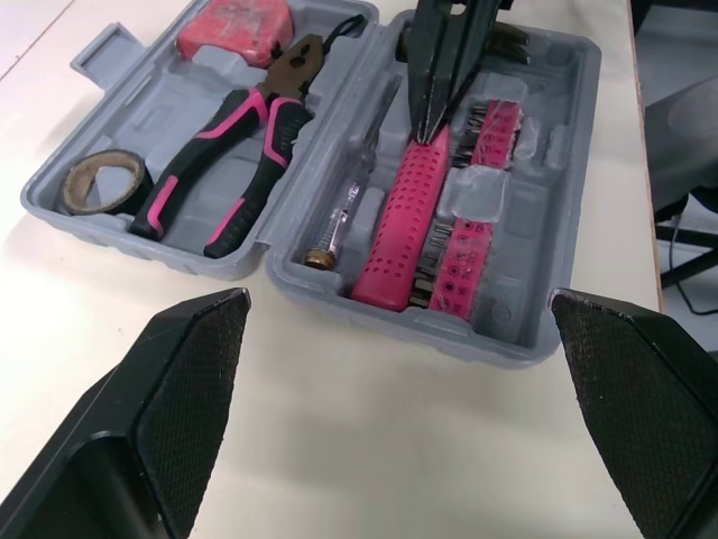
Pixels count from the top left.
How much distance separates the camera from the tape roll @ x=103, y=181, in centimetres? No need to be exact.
22
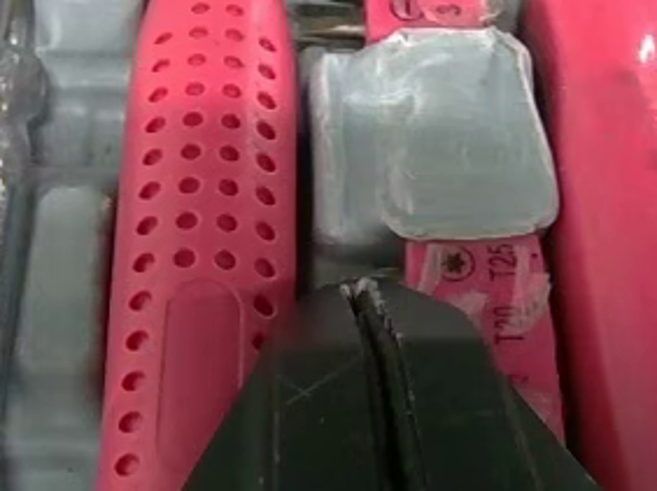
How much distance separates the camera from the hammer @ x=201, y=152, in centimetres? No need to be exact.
10
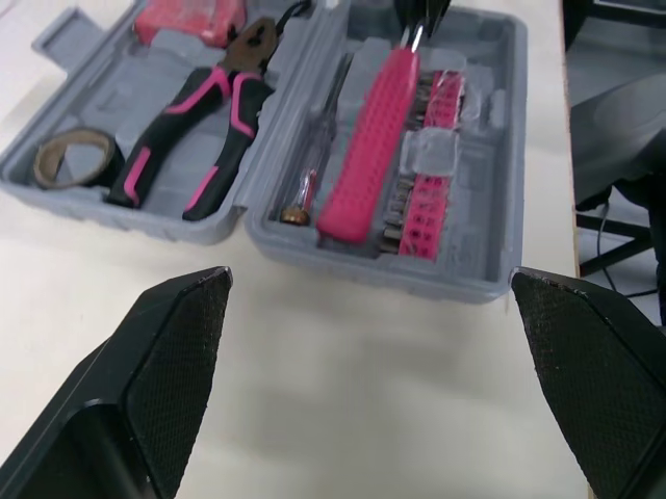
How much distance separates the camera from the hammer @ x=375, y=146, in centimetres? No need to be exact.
19
